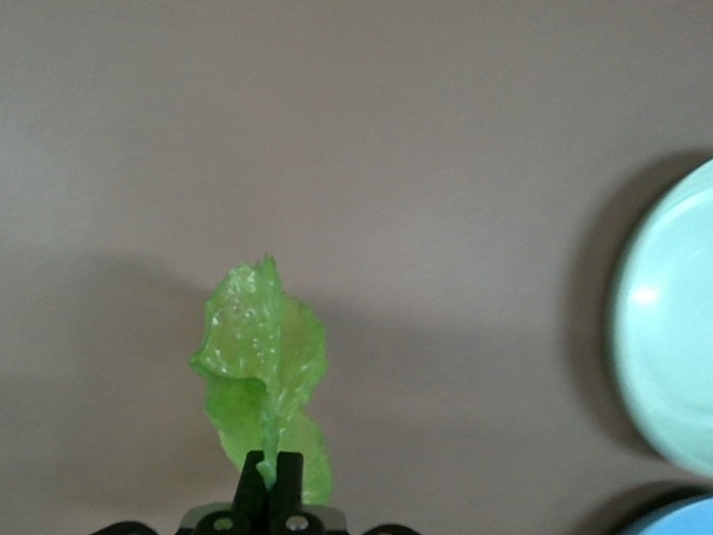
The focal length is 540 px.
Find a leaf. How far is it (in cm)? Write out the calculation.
Pixel: (261, 360)
Edge pixels: (254, 266), (264, 478)
Apparent span = √((264 - 254)² + (478 - 266)²) = 212 px
Physical span ≈ 6.4 cm
Distance from the camera = focal length · physical span / apparent span = 540 · 6.4 / 212 = 16.3 cm
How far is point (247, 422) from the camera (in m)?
0.169
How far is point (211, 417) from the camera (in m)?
0.171
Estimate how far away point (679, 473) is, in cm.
34.5
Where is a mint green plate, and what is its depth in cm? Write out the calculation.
Pixel: (677, 315)
Edge pixels: (676, 186), (676, 462)
Apparent span = 462 - 186 = 276 px
Physical span ≈ 16.3 cm
Distance from the camera = focal length · physical span / apparent span = 540 · 16.3 / 276 = 31.9 cm
